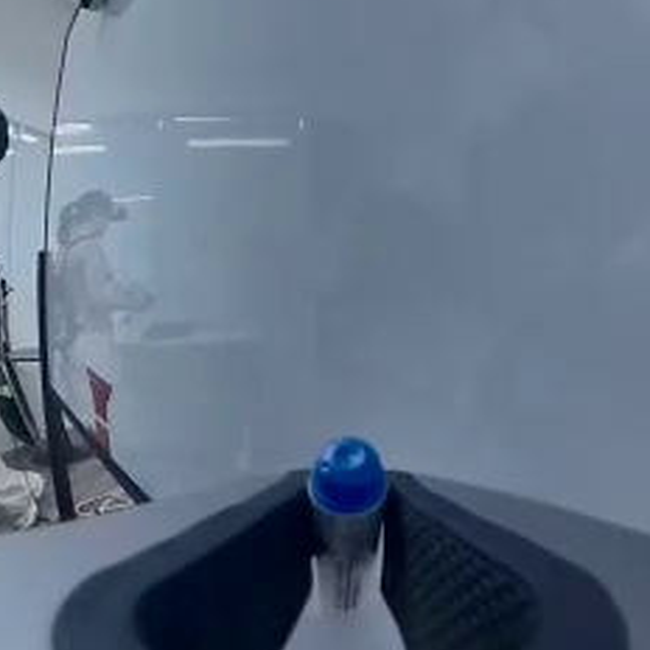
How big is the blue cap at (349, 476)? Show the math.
Real size ≈ 1.8 cm
Edge pixels: (309, 476), (385, 476)
Apparent size = 385 - 309 = 76 px
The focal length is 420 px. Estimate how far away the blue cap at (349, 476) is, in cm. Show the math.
Depth = focal length · real size / apparent size = 420 · 1.8 / 76 = 9.9 cm
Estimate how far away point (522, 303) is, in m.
0.123
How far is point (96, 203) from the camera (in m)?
0.494
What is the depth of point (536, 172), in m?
0.119
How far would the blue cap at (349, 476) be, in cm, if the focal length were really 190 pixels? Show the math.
Depth = focal length · real size / apparent size = 190 · 1.8 / 76 = 4.5 cm
